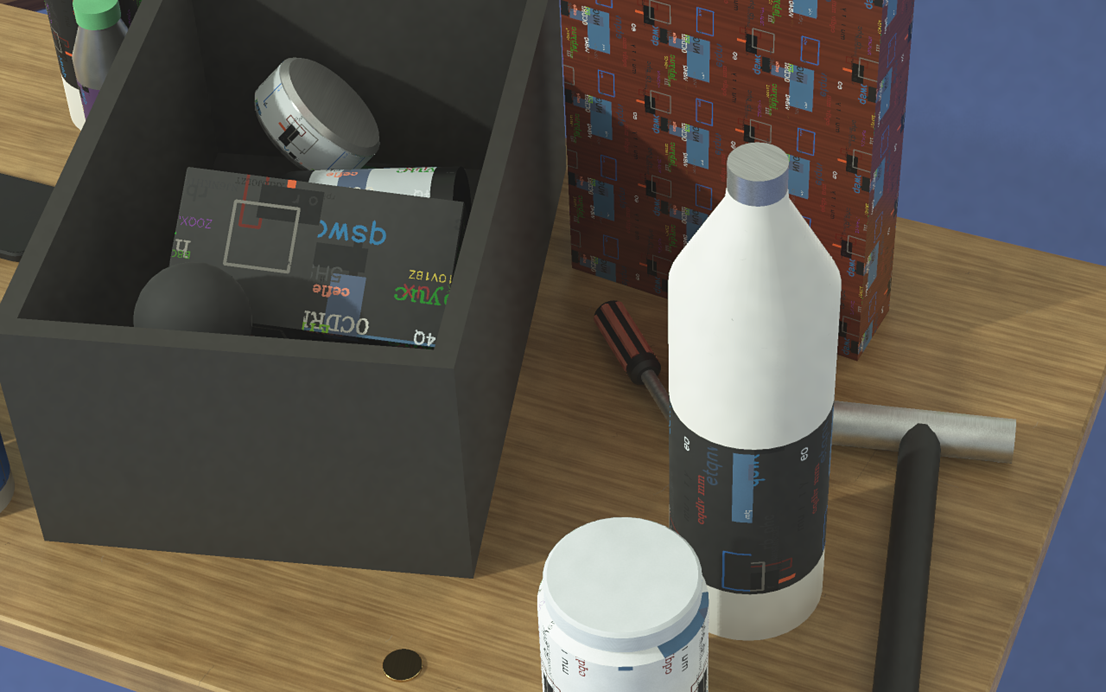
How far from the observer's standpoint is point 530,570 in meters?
1.370

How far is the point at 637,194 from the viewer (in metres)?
1.486

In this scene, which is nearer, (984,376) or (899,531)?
(899,531)

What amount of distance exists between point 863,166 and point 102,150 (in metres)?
0.455

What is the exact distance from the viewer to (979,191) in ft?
9.522

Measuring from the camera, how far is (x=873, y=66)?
1328mm

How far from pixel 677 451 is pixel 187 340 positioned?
27.2 cm

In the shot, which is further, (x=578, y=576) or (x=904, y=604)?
(x=904, y=604)

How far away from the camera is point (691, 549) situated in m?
1.214

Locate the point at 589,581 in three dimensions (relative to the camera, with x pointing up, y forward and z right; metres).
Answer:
(-0.120, 1.200, 0.019)

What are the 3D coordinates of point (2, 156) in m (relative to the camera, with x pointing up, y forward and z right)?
(0.135, 1.671, -0.392)

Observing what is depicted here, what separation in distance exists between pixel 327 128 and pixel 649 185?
0.699ft

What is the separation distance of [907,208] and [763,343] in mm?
1755

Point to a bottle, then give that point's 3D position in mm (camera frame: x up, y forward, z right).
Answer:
[753,400], at (-28, 1195, 102)

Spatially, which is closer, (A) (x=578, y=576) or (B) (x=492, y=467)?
(A) (x=578, y=576)

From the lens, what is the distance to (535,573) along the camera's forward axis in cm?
136.8

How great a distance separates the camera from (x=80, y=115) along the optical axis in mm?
1677

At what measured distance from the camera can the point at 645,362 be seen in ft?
4.800

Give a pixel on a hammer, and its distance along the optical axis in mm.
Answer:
[914,513], 1357 mm
